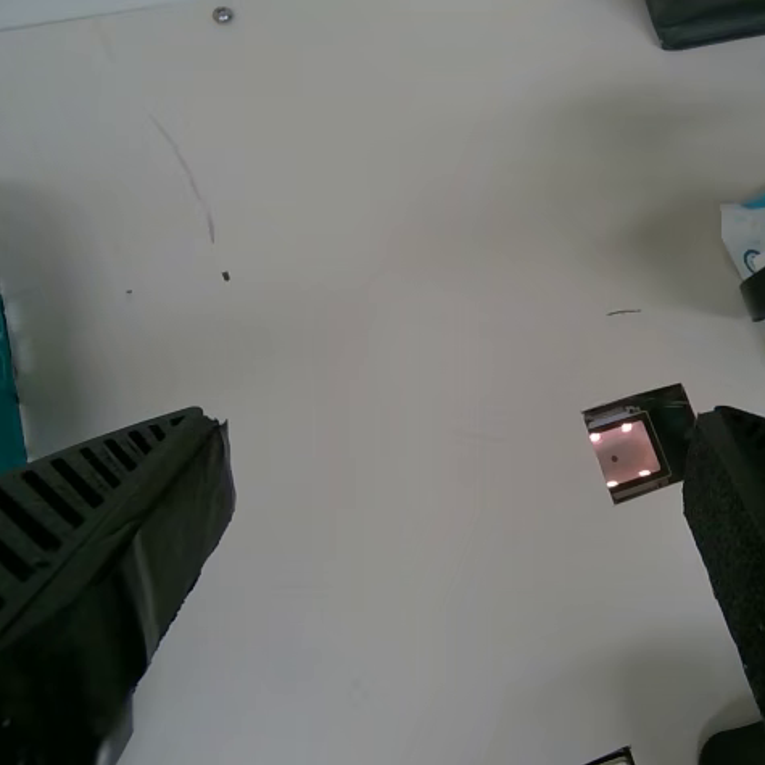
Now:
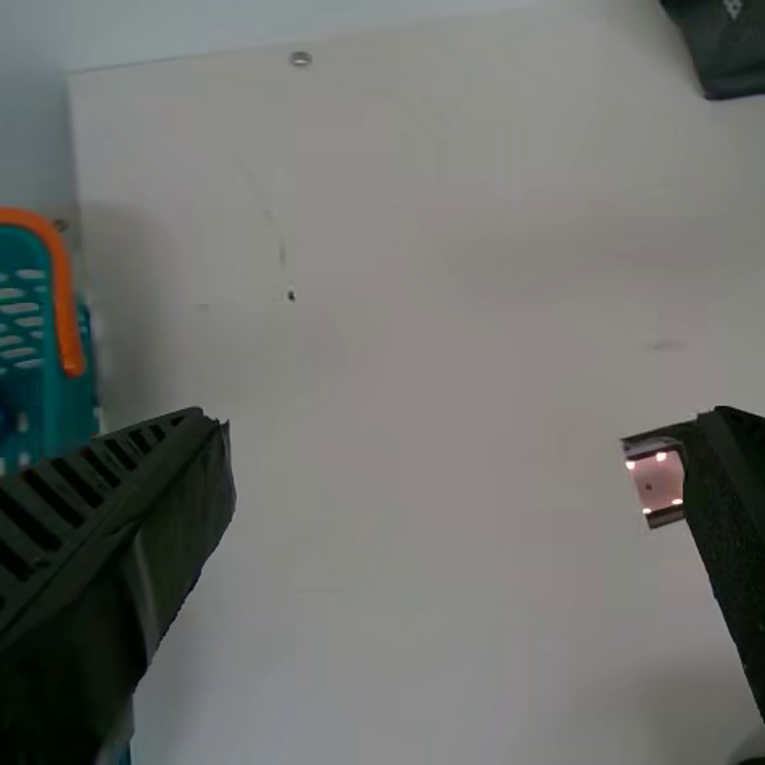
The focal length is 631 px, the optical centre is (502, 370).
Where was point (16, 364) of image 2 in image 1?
out of view
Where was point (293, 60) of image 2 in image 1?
[216, 16]
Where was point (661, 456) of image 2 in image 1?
[626, 427]
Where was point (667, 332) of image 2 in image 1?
[628, 297]
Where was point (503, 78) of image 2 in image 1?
[446, 31]
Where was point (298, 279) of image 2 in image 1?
[232, 257]
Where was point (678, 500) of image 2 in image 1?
[646, 471]
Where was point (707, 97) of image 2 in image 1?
[663, 47]
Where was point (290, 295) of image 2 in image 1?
[225, 276]
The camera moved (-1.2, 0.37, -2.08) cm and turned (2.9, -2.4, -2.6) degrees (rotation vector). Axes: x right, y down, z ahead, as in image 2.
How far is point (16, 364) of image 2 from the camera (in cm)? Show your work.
In image 1: out of view, so can't triangulate
Depth by eye ≈ 48.0 cm
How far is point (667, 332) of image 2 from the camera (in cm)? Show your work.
In image 1: (628, 297)
Lens distortion: small
Corrected for the turn = (628, 297) rotated by (-2.9, 2.4, 2.6) degrees = (658, 335)
Shift in x = 658 - 667 = -9 px, too small to triangulate
Depth by eye ≈ 44.3 cm
